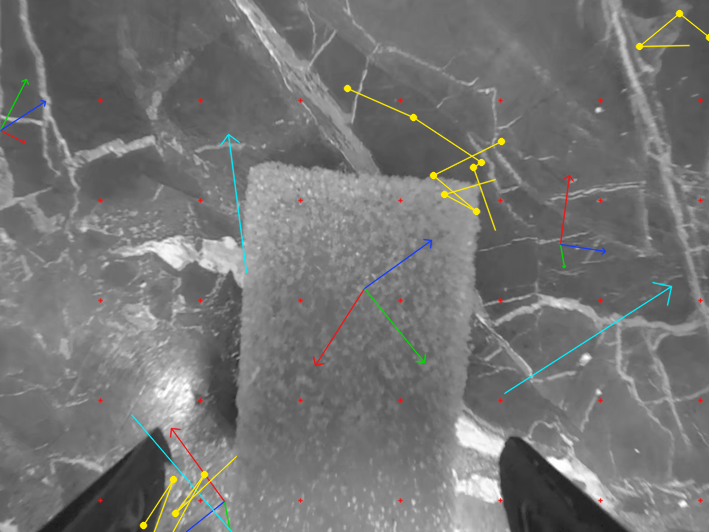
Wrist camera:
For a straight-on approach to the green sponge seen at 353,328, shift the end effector 0.7 cm to the right and 2.7 cm up.
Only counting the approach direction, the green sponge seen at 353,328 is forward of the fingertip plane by 2.0 cm.
